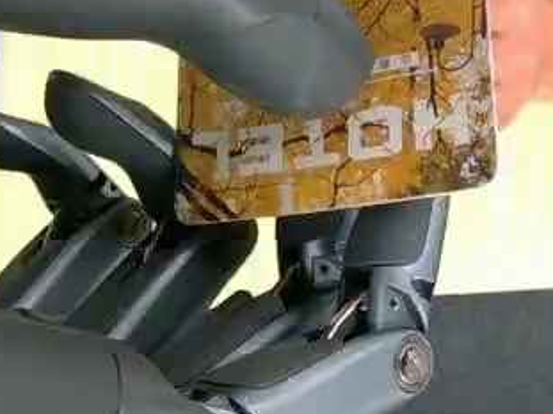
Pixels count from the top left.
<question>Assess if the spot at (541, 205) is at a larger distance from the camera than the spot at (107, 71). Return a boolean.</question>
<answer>true</answer>
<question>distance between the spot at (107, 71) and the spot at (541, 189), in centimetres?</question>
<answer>31.5 centimeters</answer>
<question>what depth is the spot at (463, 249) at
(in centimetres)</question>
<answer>44.1 centimeters</answer>
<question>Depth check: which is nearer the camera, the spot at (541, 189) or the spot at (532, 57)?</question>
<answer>the spot at (532, 57)</answer>
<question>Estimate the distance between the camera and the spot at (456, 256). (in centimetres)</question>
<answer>43.7 centimeters</answer>
